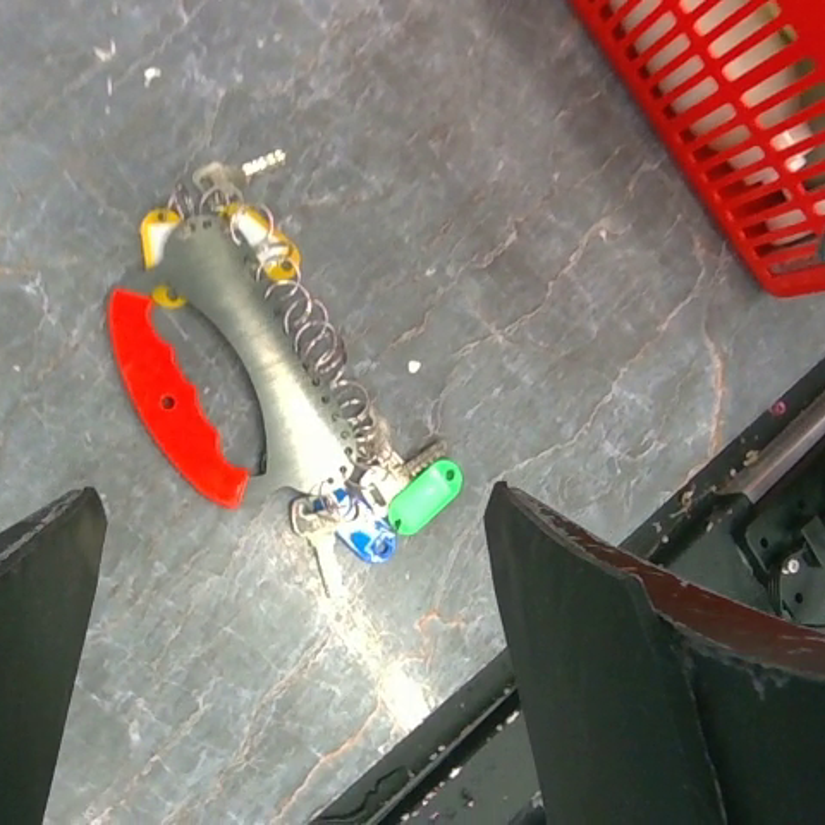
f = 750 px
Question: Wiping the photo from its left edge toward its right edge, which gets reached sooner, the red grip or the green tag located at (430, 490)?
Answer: the red grip

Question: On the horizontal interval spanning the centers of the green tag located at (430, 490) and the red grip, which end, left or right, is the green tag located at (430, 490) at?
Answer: right

